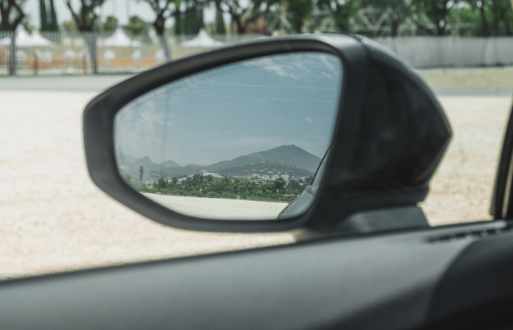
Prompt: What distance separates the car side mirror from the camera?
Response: 62.4 cm

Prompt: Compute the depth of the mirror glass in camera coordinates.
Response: 62.3 cm

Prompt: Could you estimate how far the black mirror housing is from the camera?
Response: 65.4 cm

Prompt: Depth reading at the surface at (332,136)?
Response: 64.2 cm

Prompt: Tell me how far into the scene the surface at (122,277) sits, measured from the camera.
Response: 55.6 cm

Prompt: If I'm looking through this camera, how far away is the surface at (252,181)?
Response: 62.5 cm

